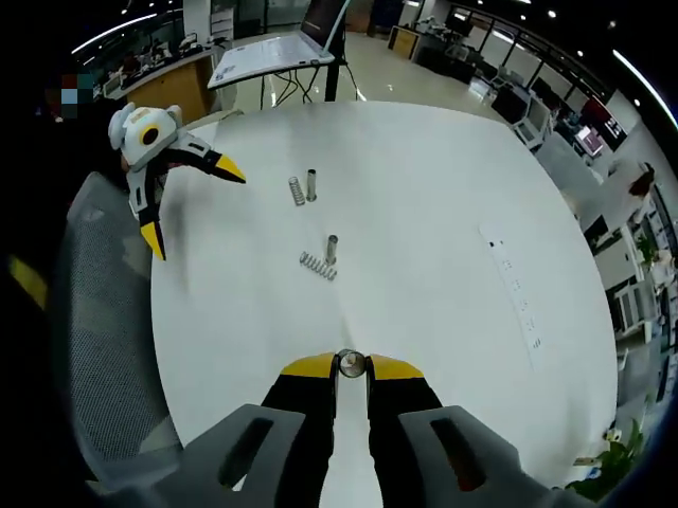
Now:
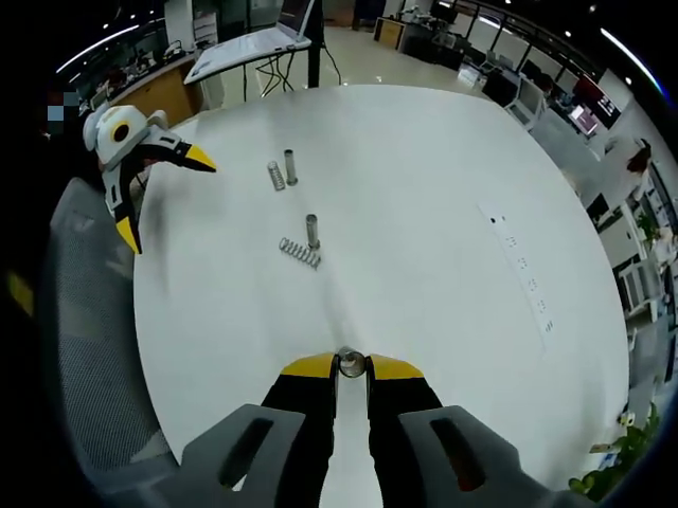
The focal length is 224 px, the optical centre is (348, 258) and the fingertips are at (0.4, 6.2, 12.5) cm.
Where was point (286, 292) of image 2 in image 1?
[303, 301]
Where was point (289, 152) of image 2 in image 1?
[312, 172]
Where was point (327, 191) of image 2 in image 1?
[343, 206]
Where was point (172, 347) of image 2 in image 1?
[188, 347]
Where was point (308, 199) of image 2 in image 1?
[325, 215]
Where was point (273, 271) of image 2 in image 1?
[289, 281]
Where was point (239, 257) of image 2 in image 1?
[260, 267]
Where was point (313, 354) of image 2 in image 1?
[314, 354]
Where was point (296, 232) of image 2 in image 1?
[314, 246]
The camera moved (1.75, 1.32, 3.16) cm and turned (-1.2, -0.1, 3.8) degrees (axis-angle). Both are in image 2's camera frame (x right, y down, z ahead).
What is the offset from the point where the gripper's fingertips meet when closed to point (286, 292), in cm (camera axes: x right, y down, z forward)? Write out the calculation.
Match in image 1: (303, 301)
Lens distortion: too large to triangulate
Estimated depth ≈ 24.3 cm
Right of the camera ≈ -6.9 cm
Down from the camera ≈ 3.9 cm
Offset = (right, down, depth) - fingertips = (-6.9, 3.9, 24.3) - (0.4, 6.2, 12.5) = (-7.3, -2.3, 11.8) cm
Would closing now pinch that exact spot? no
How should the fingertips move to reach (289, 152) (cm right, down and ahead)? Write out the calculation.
Match in image 1: (312, 172)
Lens distortion: too large to triangulate
Estimated depth ≈ 25.8 cm
Right of the camera ≈ -7.5 cm
Down from the camera ≈ -13.5 cm
Offset = (right, down, depth) - fingertips = (-7.5, -13.5, 25.8) - (0.4, 6.2, 12.5) = (-7.9, -19.7, 13.3) cm
Would closing now pinch that exact spot? no
